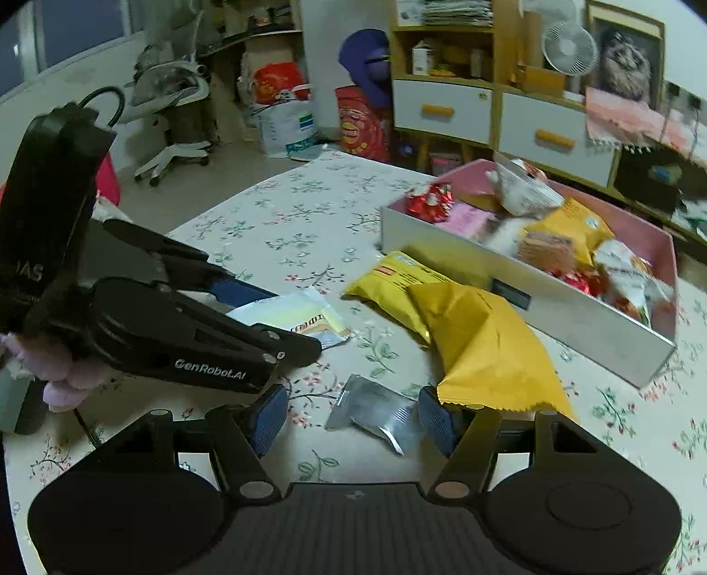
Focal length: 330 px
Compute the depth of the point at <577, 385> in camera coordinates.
173 millimeters.
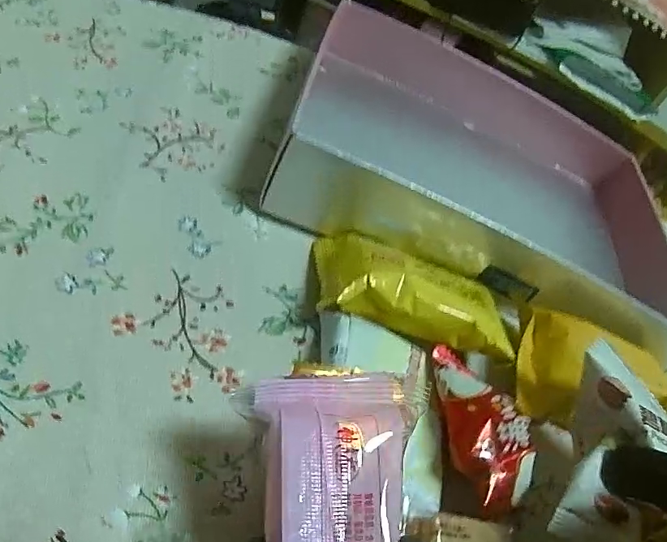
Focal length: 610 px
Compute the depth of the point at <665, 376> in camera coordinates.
276 millimeters.
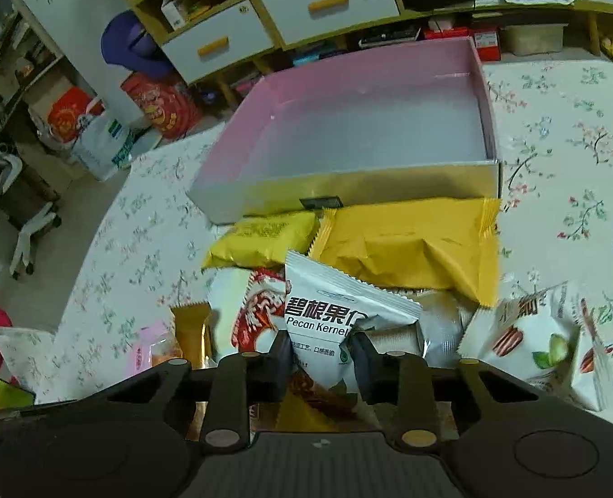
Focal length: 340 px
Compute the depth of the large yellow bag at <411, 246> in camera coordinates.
169 millimeters.
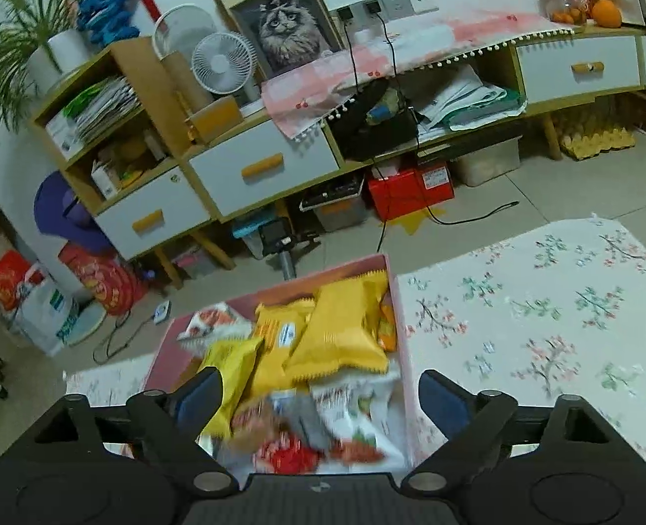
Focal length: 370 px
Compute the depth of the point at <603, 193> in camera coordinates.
752 millimeters.
